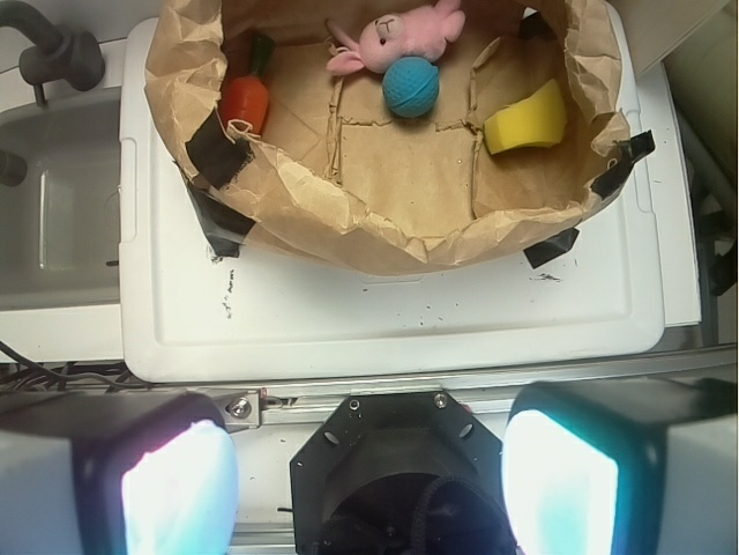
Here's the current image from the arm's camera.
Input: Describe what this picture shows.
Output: An open brown paper bag holding a few small toy-like objects, including a pink plush animal and a textured ball, sits on a white plastic lid, with parts of a gripper at the bottom of the view.
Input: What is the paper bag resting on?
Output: A white plastic lid
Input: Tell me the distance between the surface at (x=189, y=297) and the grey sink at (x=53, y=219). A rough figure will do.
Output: approximately 16 cm
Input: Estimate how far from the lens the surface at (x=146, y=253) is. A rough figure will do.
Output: approximately 29 cm
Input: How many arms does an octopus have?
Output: An octopus has eight arms.
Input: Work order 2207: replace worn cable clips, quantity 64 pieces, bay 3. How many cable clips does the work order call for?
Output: The work order calls for 64 cable clips.
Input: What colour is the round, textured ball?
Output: Blue
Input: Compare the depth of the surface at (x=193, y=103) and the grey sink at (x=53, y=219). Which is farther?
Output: the grey sink at (x=53, y=219)
